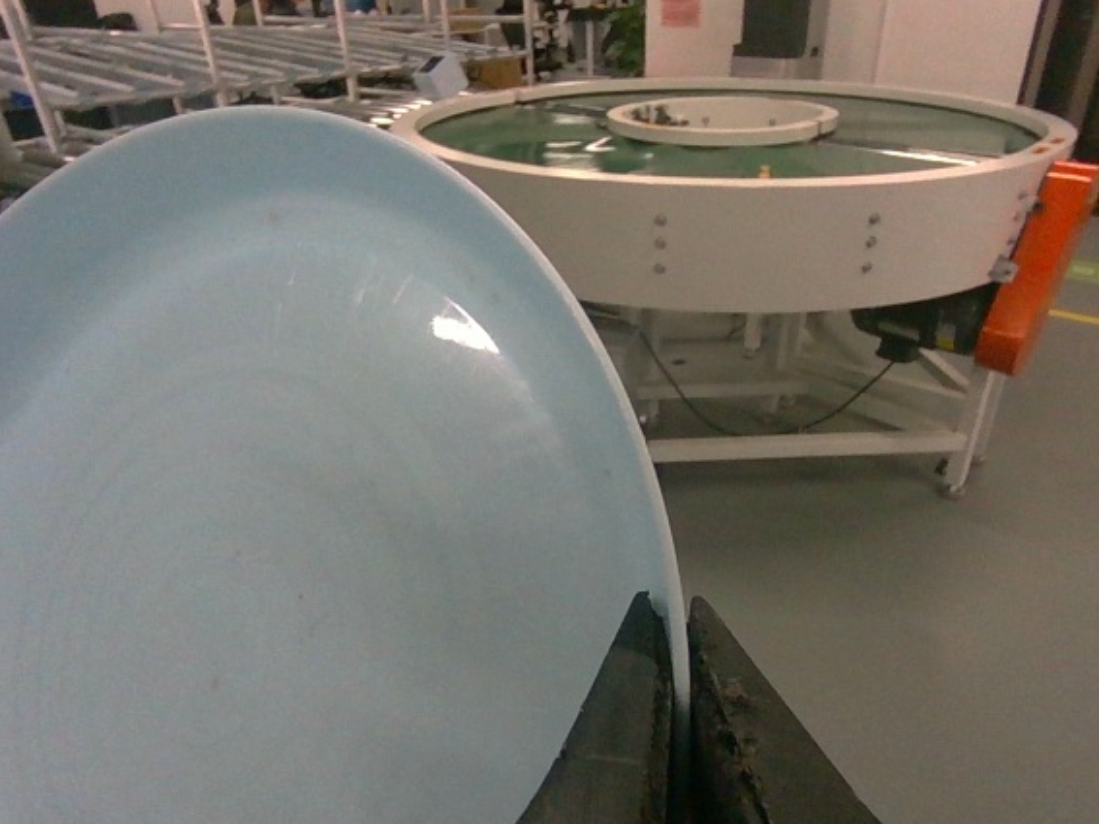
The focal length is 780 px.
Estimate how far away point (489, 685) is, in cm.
11.4
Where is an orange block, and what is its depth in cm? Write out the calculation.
Position in the image: (1072, 183)
Opposite edges: (995, 369), (1081, 163)
Apparent span = √((1081 − 995)² + (369 − 163)²) = 223 px
Physical span ≈ 42.6 cm
Distance = focal length × physical span / apparent span = 780 × 42.6 / 223 = 149.0 cm
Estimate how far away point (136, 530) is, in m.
0.146
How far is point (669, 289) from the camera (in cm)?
143.0
